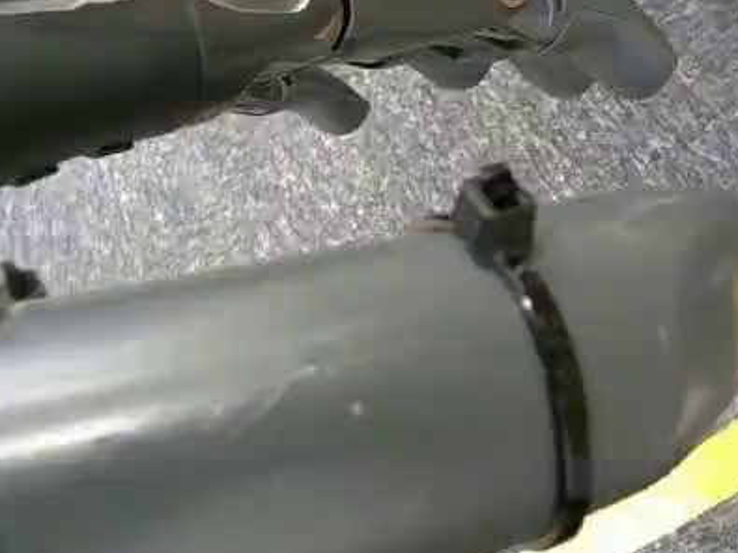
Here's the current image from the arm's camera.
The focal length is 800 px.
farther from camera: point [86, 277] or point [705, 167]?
point [86, 277]
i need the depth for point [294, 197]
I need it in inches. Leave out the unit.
28.2
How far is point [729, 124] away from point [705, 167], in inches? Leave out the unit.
1.2
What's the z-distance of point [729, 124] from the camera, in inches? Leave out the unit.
19.6
